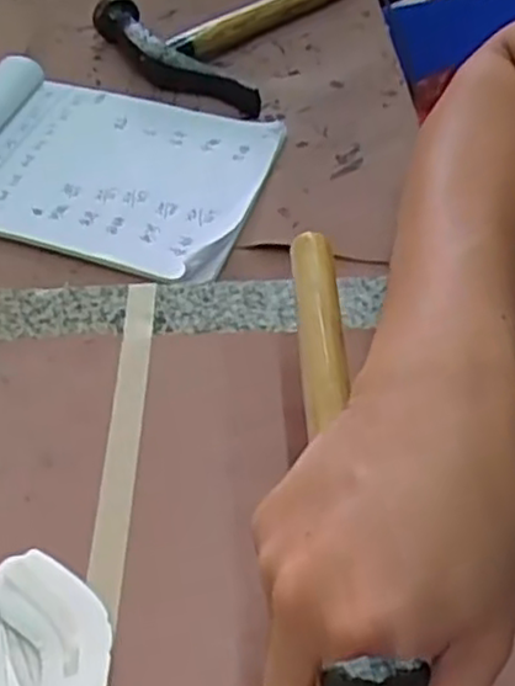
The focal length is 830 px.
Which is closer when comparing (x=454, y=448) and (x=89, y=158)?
(x=454, y=448)

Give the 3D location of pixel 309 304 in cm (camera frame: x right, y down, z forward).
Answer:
(2.1, -1.5, 32.7)

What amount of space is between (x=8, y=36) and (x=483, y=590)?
624mm

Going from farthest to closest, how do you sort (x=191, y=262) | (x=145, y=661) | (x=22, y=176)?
(x=22, y=176) → (x=191, y=262) → (x=145, y=661)

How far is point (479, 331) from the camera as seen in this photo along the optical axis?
0.26 m

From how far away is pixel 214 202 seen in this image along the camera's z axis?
495 mm

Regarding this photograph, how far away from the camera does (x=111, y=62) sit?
0.60 metres

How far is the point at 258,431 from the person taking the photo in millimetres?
378

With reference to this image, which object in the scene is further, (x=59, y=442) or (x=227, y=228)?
(x=227, y=228)

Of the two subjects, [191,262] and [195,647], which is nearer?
[195,647]

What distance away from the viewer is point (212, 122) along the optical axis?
0.54 meters

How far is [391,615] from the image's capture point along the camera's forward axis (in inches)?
8.15

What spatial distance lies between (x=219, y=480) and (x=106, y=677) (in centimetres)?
9.1

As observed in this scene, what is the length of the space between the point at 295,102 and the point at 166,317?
0.693 feet

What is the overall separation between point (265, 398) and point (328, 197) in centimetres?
16.5

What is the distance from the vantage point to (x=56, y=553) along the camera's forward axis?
349 mm

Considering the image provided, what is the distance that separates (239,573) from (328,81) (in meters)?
0.36

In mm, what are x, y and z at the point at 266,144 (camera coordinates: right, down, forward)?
(6, -126, 521)

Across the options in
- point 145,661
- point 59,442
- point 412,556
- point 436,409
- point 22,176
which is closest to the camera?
point 412,556

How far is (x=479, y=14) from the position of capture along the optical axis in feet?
3.56

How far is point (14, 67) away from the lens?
0.55 metres

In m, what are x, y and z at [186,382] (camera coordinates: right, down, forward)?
(-0.033, 0.018, 0.391)
